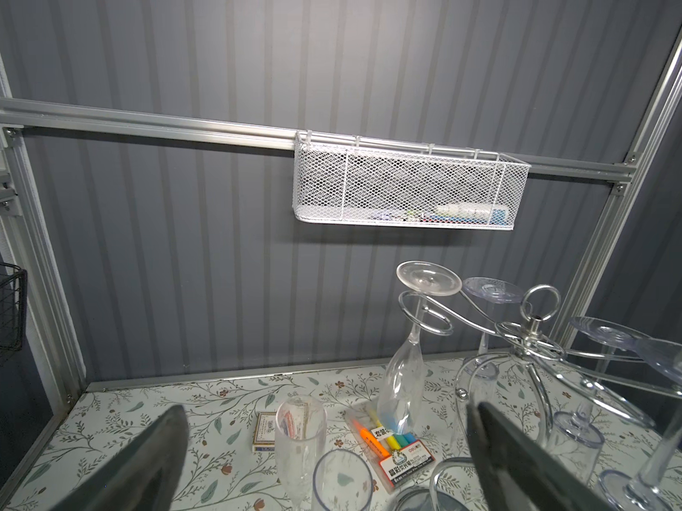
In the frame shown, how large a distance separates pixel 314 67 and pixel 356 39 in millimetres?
80

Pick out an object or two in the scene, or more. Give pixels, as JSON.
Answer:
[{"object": "small card box", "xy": [269, 435]}]

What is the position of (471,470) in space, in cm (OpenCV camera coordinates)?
(21.7, 33.6, 48.7)

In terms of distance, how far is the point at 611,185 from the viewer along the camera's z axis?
71.0 cm

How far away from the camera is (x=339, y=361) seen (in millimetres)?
714

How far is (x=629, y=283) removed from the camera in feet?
2.317

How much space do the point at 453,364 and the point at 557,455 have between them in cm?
39.6

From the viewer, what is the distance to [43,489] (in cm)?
38.5

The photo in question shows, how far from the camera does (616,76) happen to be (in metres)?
0.609

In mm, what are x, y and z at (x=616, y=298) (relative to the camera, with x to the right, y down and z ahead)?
(674, 99, 732)

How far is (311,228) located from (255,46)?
0.969 feet

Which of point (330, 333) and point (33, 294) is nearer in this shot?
point (33, 294)

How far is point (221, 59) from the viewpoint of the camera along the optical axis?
438mm

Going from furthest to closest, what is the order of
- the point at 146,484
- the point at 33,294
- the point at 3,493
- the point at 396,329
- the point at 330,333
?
1. the point at 396,329
2. the point at 330,333
3. the point at 33,294
4. the point at 3,493
5. the point at 146,484

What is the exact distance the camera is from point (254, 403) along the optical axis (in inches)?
21.72

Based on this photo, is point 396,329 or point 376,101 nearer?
point 376,101

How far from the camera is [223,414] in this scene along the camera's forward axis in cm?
52.2

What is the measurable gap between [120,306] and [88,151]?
0.267 metres
